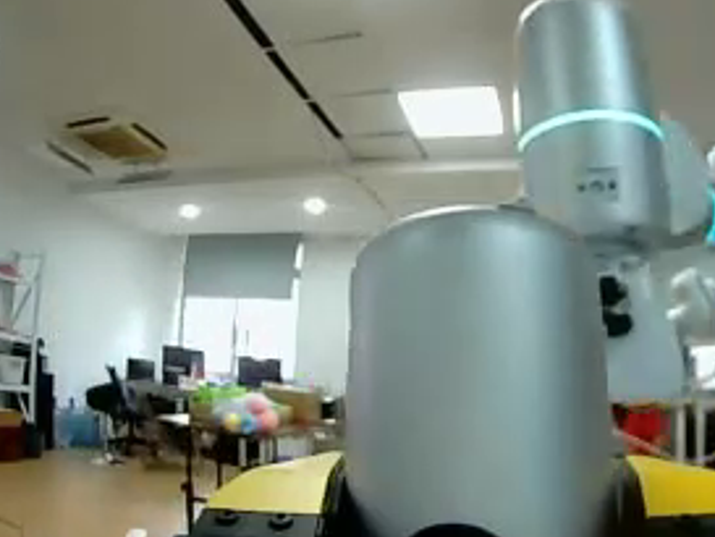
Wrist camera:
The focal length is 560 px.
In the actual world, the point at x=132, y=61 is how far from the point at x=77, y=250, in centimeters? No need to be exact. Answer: 276
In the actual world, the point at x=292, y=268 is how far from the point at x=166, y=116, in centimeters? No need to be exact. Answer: 225
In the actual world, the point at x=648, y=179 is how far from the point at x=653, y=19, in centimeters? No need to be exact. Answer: 258
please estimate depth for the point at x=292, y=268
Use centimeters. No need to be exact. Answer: 555
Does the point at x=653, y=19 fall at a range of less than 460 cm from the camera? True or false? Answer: True.
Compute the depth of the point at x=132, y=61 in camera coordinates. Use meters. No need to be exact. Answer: 2.98
